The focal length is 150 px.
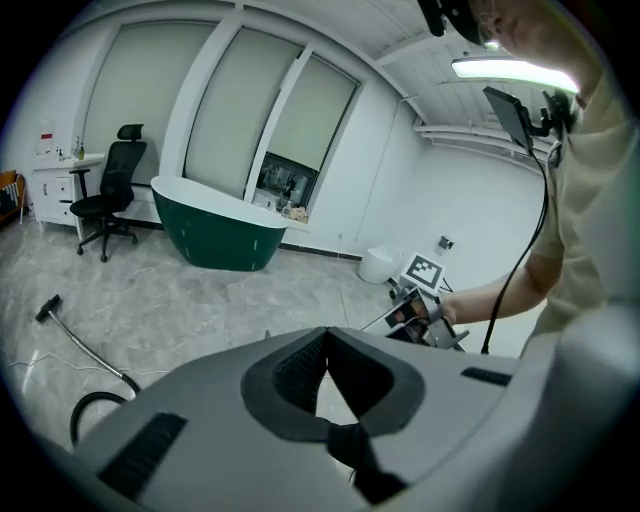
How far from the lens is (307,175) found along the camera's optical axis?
1873mm

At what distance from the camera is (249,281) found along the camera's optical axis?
1288 mm

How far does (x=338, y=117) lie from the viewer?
5.118 ft

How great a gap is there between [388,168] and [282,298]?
230.8cm

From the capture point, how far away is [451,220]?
1.73 meters

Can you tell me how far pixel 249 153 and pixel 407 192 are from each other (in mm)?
2463

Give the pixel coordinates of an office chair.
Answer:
[111, 195]

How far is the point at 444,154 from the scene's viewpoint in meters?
1.76

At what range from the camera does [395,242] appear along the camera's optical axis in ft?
8.06

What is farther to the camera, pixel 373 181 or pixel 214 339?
pixel 373 181

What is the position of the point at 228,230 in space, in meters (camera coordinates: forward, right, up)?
(1.036, -0.720, 0.189)

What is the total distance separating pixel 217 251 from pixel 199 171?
3.576ft

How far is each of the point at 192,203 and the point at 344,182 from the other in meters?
1.81

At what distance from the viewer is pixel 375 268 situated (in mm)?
2068

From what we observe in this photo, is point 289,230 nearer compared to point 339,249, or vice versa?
point 289,230

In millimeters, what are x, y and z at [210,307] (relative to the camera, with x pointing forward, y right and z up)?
(892, -793, -369)

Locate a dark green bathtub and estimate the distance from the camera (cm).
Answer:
[215,233], 100.4 cm

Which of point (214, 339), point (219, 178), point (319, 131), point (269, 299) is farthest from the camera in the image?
point (319, 131)

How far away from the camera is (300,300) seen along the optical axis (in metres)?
1.35
